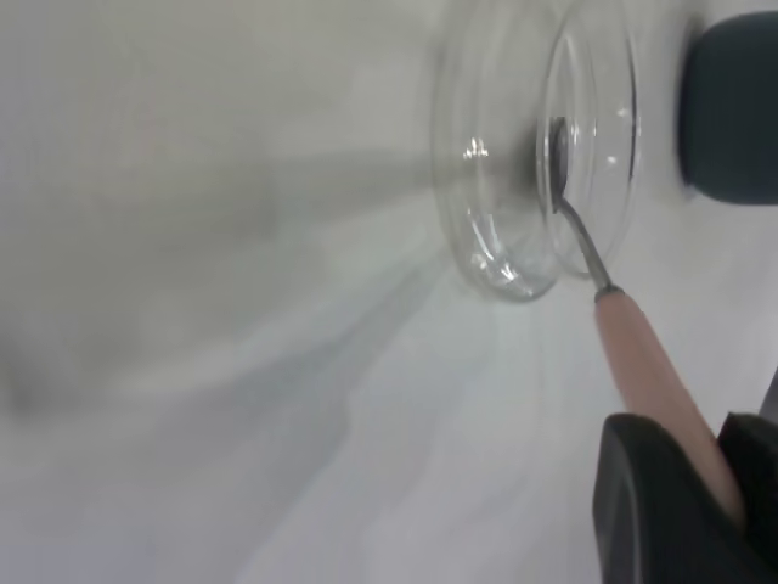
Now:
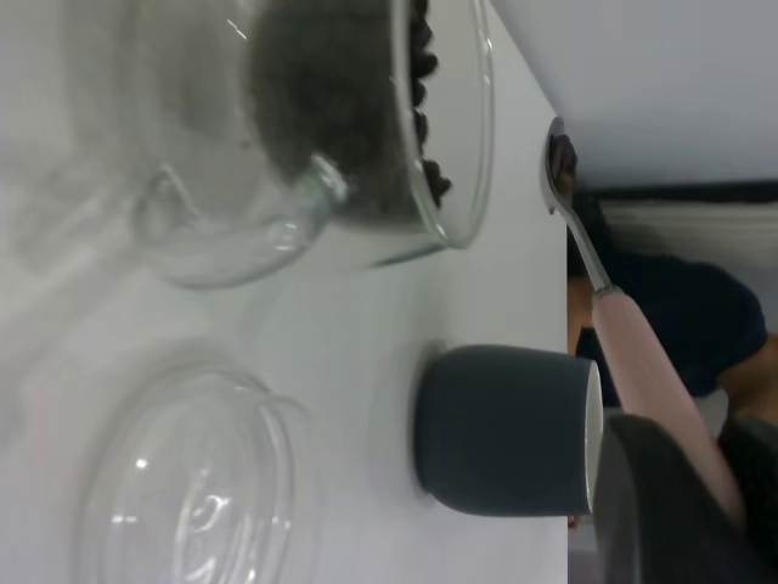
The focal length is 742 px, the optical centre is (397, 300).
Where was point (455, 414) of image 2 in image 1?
[732, 89]
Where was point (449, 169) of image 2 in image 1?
out of view
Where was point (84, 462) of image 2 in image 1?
[426, 67]
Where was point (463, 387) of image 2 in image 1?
[742, 58]
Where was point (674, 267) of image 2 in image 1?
out of view
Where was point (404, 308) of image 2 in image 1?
out of view
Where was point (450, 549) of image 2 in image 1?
[701, 252]
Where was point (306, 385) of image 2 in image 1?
[591, 36]
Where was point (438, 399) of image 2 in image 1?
[709, 76]
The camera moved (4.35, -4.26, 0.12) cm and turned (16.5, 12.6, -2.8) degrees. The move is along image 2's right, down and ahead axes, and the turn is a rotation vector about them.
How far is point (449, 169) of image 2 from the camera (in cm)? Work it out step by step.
In image 1: out of view, so can't triangulate
Depth by eye ~ 22.9 cm
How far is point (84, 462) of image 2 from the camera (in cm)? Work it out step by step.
In image 1: (426, 67)
Lens distortion: small
Without the rotation = (426, 67) rotated by (-16.5, -12.6, 2.8) degrees = (269, 285)
Disparity in x = 269 - 84 = 185 px
Pixels from centre = 269 - 397 = -128 px
Depth = (focal length * move right - pixels from centre * move ahead) / disparity = (742 * 4.35 - (-128) * 0.12) / 185 = (3227.7 - (-15.36)) / 185 = 3243.06 / 185 = 17.5 cm
